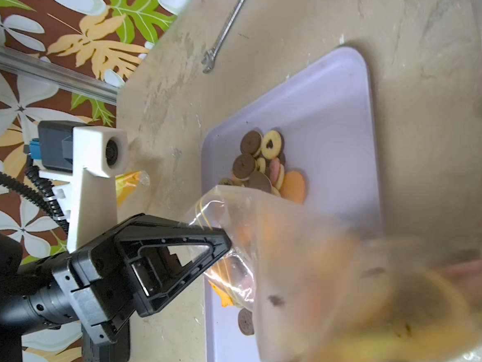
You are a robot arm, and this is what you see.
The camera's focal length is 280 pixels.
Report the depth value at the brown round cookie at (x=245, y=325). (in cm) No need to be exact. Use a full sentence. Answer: The brown round cookie at (x=245, y=325) is at a depth of 34 cm.
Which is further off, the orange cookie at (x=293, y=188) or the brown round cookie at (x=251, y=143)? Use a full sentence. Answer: When the orange cookie at (x=293, y=188) and the brown round cookie at (x=251, y=143) are compared by camera distance, the farther is the brown round cookie.
